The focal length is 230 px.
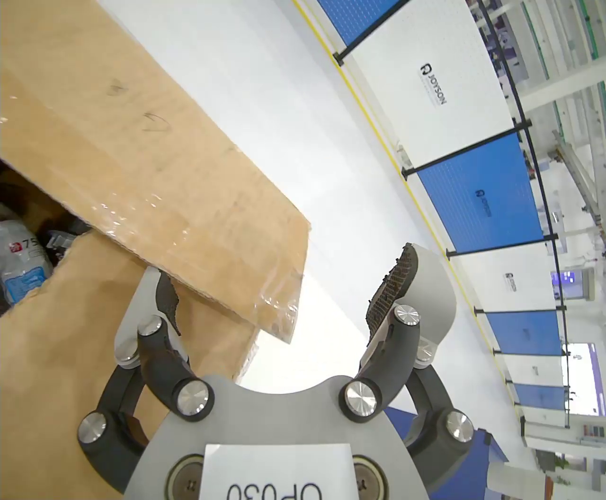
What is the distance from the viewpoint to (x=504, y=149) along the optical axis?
6.461 feet

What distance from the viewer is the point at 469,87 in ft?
5.791

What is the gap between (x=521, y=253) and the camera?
103.87 inches

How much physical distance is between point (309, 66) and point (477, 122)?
1633 mm

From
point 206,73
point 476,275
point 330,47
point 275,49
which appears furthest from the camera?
point 476,275

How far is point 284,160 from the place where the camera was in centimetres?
135.7

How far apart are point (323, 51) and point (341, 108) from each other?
0.585 m

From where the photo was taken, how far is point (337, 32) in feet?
6.420

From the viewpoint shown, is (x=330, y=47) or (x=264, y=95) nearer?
(x=264, y=95)

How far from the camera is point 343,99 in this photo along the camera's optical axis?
2.025 m

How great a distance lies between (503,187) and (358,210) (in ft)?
6.015

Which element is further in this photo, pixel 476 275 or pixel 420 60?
pixel 476 275

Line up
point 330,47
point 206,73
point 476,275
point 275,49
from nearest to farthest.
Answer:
point 206,73 → point 275,49 → point 330,47 → point 476,275

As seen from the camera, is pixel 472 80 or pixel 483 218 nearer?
pixel 472 80

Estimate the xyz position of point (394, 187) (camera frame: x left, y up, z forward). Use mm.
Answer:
(-1183, 642, 2414)

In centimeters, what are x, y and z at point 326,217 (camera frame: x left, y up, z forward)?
(-26.2, 19.1, 151.4)

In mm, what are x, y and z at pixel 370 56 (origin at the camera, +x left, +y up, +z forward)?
(-786, 1744, 1942)

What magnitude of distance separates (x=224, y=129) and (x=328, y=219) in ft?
2.705

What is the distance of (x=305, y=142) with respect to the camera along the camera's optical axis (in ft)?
4.990

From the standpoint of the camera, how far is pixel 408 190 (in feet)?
8.786

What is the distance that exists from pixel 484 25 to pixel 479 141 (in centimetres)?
95.0

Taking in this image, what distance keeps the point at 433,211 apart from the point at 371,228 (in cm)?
152.9

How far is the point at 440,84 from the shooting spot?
6.061ft
